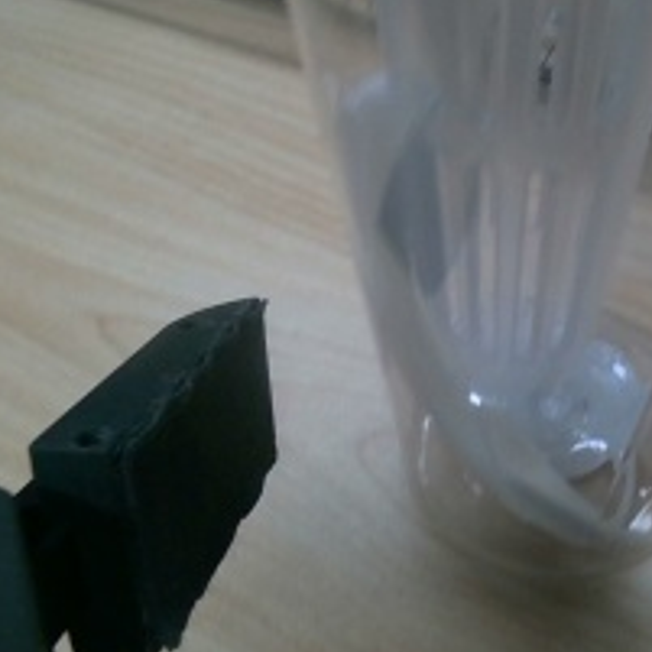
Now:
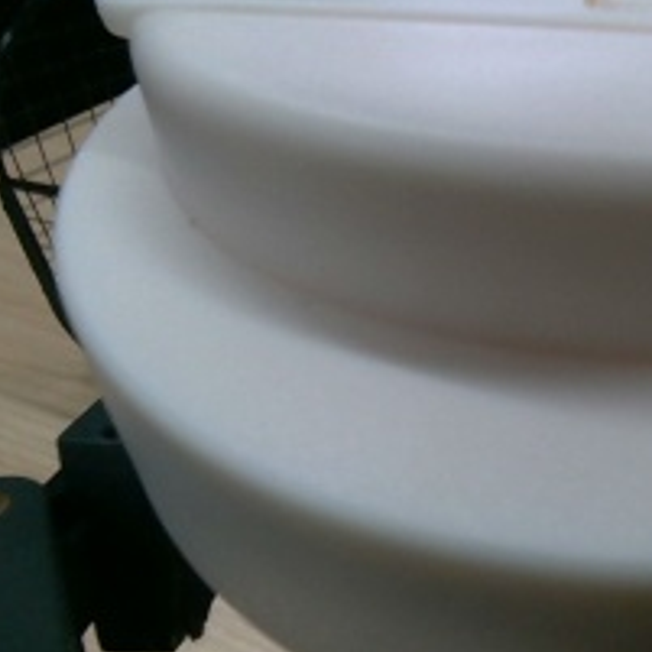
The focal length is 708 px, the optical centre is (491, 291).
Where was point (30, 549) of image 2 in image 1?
on the gripper
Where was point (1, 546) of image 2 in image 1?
on the gripper
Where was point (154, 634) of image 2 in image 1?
on the gripper
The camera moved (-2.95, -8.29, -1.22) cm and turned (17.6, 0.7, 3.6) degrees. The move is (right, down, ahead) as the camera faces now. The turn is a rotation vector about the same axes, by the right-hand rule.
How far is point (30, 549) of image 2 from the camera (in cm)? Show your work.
In image 1: it moves with the camera, so can't triangulate
Estimated depth ≈ 6.7 cm
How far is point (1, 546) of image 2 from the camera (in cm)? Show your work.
In image 1: it moves with the camera, so can't triangulate
Estimated depth ≈ 6.8 cm
